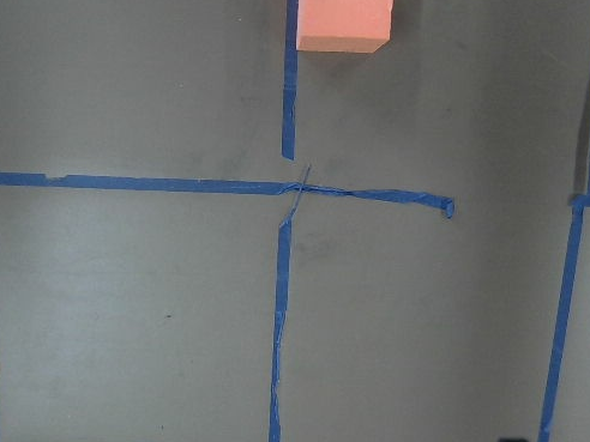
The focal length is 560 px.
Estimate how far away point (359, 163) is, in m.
0.441
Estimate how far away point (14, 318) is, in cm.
46.2
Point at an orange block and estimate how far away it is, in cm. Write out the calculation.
Location: (344, 0)
Edges: (299, 6), (391, 9)
Apparent size = sqrt((391 - 299)^2 + (9 - 6)^2) = 92 px
Real size: about 6.0 cm
Distance from the camera = focal length * real size / apparent size = 560 * 6.0 / 92 = 36.5 cm
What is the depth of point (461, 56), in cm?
42.6
